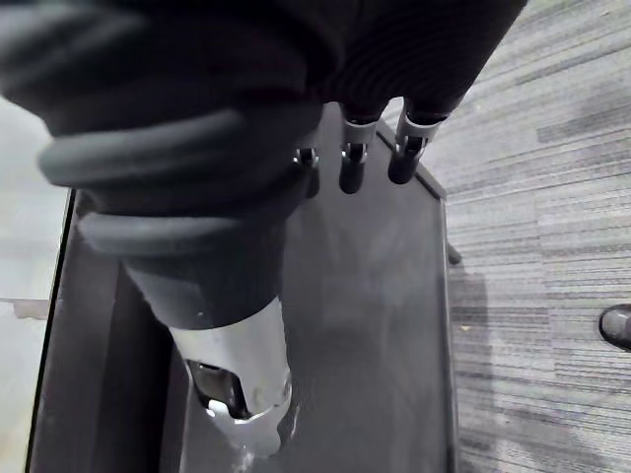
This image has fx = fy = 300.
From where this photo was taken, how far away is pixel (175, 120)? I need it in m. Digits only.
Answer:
0.042
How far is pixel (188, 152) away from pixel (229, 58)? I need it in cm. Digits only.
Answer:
1.4
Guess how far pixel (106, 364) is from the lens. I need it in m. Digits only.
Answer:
0.094
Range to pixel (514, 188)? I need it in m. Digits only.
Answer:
0.589
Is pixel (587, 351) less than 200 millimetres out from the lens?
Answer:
nope
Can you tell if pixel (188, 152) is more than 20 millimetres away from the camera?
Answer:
yep
